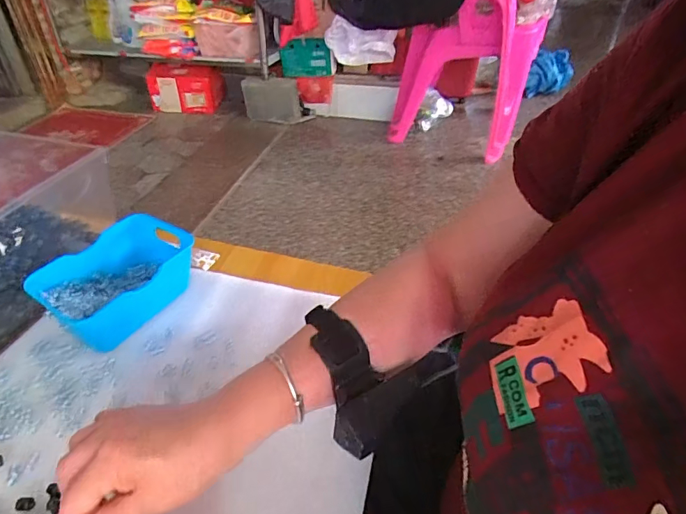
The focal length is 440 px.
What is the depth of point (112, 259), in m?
0.450
